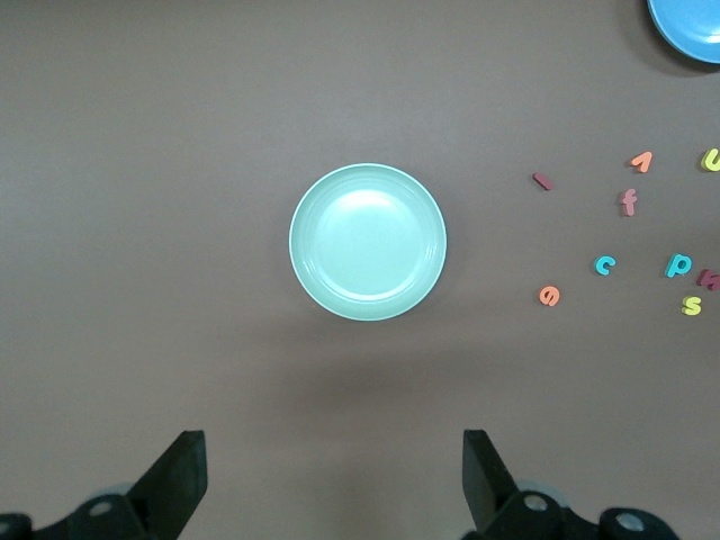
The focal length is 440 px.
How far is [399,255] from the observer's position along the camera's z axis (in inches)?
22.30

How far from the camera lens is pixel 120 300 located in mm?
590

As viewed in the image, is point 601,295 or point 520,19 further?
point 601,295

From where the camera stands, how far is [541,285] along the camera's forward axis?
0.574 m

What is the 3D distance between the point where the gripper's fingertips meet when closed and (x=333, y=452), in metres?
0.490

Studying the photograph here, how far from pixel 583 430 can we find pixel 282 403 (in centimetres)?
41.9

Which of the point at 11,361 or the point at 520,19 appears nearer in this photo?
the point at 520,19

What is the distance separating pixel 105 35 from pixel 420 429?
0.656 m

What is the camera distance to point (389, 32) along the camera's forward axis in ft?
1.745

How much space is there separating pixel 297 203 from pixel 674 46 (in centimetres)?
49.0

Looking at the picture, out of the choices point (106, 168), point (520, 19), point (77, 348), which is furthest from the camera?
point (77, 348)

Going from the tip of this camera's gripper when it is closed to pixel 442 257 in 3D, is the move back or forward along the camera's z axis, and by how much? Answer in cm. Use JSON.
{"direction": "forward", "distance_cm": 37.8}

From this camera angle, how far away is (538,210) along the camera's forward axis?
22.04 inches

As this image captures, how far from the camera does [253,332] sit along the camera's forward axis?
23.31 inches

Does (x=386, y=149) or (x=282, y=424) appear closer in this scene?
(x=386, y=149)

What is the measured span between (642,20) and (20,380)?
3.102ft

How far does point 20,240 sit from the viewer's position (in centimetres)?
58.2

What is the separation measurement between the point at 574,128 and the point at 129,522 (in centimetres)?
59.8

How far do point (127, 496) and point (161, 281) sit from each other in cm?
52.2

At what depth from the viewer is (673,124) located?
0.540m

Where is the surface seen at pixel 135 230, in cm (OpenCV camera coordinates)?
(-30.3, -6.0, 57.6)

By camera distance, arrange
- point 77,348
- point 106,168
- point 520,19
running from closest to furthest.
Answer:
point 520,19 < point 106,168 < point 77,348

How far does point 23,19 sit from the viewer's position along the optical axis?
54.0 cm

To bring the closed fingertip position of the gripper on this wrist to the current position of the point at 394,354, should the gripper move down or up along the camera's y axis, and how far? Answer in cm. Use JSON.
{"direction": "down", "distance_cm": 4.6}

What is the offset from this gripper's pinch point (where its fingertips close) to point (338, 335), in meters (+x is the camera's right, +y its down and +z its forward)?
(-0.024, 0.020, 0.426)

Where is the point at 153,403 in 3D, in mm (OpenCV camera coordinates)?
(-296, 181, 610)

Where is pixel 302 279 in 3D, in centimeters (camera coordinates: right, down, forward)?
(-7.8, 0.6, 55.6)
